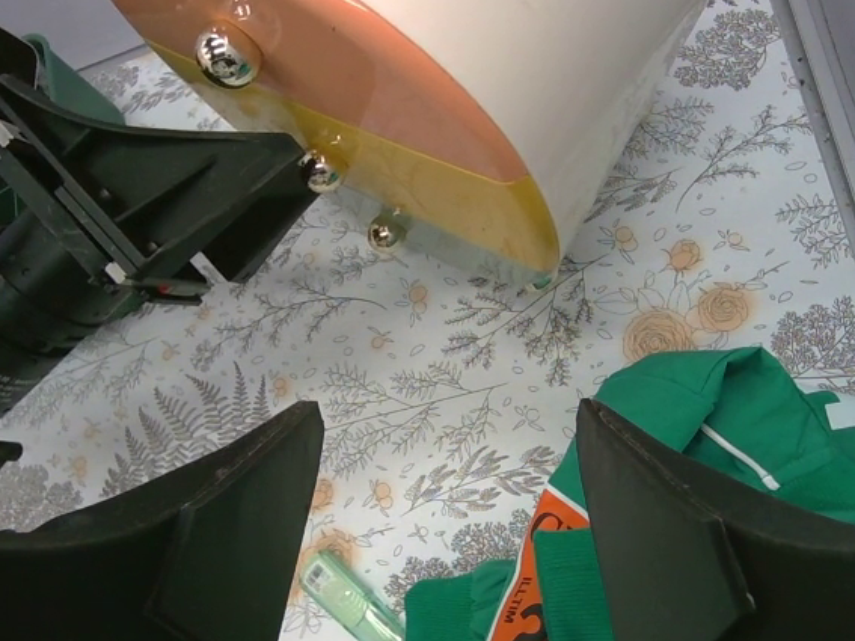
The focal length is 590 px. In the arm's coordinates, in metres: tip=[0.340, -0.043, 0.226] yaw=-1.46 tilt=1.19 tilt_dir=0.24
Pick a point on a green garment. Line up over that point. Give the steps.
Green garment: at (724, 453)
Spot straight below the gripper: (550, 469)
Offset right in the picture: about 0.082 m
Offset up in the picture: about 0.005 m
Picture right, in the arm's axes = (cos(yaw), sin(yaw)) = (cos(-1.46), sin(-1.46)) = (0.111, -0.994)
Picture up, in the arm's axes = (-sin(yaw), cos(yaw)) = (0.994, 0.111)
Move = offset right * picture right + offset up * picture up = 0.082 * (0.111, -0.994) + 0.005 * (0.994, 0.111) = (0.014, -0.081) m
Goal = tip + move = (0.340, -0.043) + (0.014, -0.081) = (0.354, -0.124) m
Distance to move = sqrt(0.014^2 + (-0.081)^2) = 0.082 m
Already lined up (within 0.02 m)? 0.082 >= 0.02, so no
